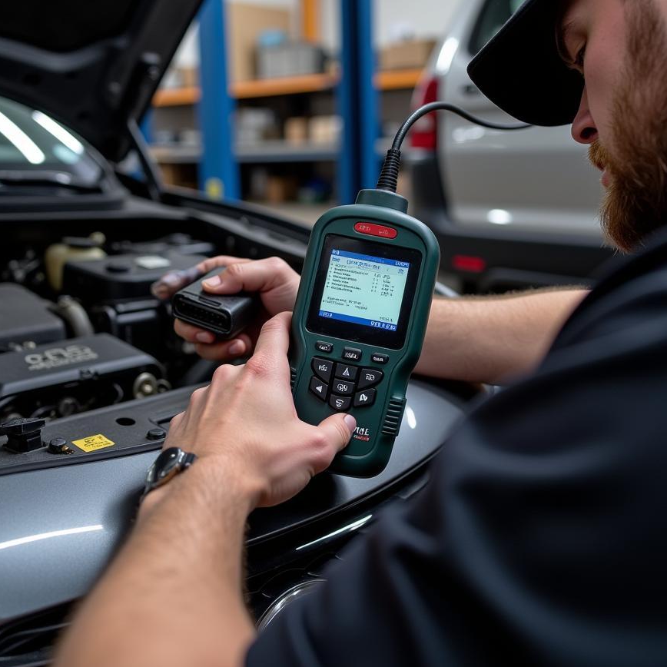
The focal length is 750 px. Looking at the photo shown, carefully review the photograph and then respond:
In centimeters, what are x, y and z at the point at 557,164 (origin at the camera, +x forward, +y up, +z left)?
(238, 54, -72)

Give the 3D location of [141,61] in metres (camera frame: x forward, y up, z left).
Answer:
(1.63, 0.59, 0.42)

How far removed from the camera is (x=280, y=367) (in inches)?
28.0

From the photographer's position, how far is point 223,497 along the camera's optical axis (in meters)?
0.55

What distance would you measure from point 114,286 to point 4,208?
381 mm

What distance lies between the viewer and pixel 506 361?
102cm

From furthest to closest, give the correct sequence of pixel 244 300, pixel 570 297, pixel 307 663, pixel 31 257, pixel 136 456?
1. pixel 31 257
2. pixel 570 297
3. pixel 244 300
4. pixel 136 456
5. pixel 307 663

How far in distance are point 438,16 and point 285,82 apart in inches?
62.4

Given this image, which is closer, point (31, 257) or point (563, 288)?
point (563, 288)

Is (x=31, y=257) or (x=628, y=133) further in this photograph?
(x=31, y=257)

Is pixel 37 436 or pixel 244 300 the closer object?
pixel 37 436

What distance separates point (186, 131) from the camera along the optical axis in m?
7.46

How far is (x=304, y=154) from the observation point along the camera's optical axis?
569 centimetres

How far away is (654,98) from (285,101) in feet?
21.9

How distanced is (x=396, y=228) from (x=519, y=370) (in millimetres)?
351

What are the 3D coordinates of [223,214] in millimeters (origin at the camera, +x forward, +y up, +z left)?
(1560, 249, 227)

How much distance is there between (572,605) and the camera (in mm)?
341

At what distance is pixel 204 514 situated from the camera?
529mm

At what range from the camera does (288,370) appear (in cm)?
72

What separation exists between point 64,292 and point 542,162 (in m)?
1.66

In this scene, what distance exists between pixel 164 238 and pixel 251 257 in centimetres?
33

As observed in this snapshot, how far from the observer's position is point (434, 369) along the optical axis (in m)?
1.00

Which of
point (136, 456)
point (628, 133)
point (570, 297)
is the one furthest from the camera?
point (570, 297)
